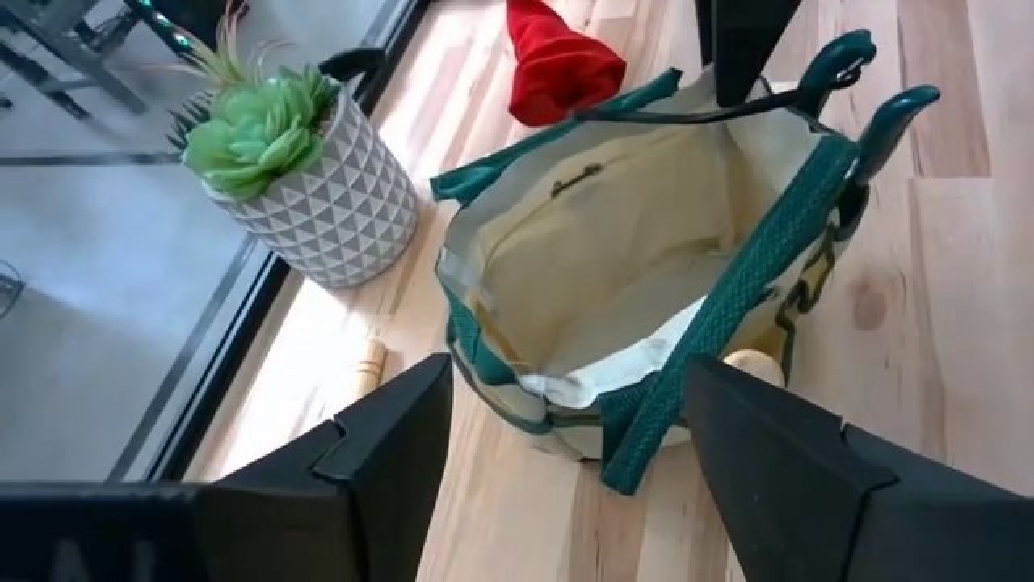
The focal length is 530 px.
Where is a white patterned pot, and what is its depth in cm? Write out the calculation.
Position in the image: (332, 217)
Endpoints: (269, 245), (395, 157)
Span in pixels = √((395 − 269)² + (245 − 157)²) = 154 px
Physical span ≈ 12.3 cm
Distance from the camera = focal length × physical span ÷ span in pixels = 530 × 12.3 ÷ 154 = 42.3 cm
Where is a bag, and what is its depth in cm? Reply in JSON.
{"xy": [651, 227], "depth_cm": 32.1}
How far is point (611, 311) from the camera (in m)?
0.35
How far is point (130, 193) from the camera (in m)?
2.78
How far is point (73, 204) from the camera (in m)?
2.90
